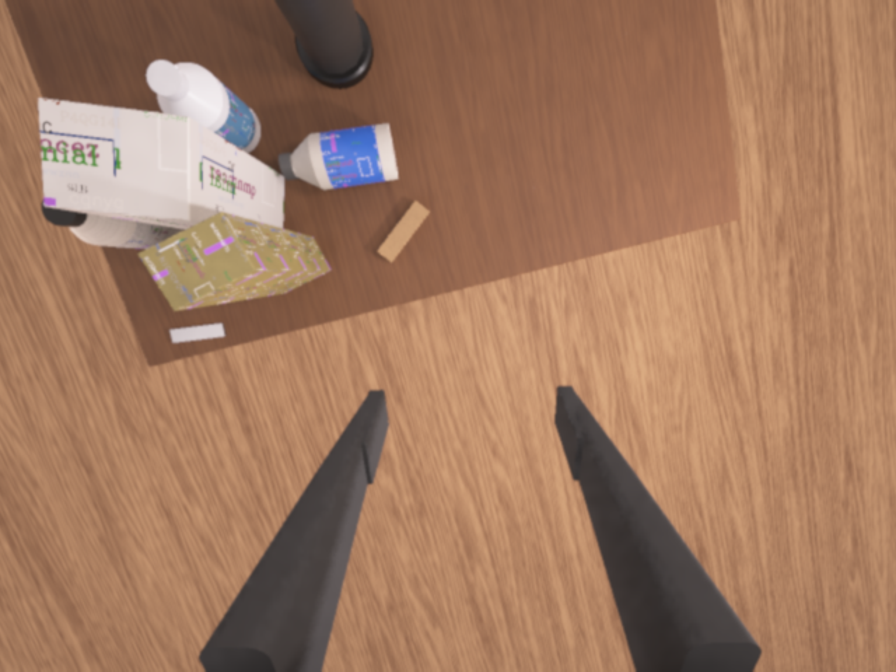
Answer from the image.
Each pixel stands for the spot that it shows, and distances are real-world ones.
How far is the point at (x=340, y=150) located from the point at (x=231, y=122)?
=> 11.7cm
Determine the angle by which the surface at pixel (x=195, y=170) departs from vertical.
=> 2 deg
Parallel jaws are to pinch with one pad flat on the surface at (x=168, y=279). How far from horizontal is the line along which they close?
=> 90 deg
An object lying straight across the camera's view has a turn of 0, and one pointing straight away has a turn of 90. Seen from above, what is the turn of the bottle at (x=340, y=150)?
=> 9 deg
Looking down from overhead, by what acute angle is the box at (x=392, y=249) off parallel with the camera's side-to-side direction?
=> 52 deg
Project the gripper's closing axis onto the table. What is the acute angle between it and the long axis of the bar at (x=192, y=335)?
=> 5 deg
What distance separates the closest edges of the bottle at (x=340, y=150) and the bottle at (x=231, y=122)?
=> 4.3cm
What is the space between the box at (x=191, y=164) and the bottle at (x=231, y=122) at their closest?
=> 1.9cm
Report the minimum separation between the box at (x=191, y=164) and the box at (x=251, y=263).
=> 1.4cm
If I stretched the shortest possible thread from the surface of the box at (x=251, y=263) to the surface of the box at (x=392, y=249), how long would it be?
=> 6.7cm
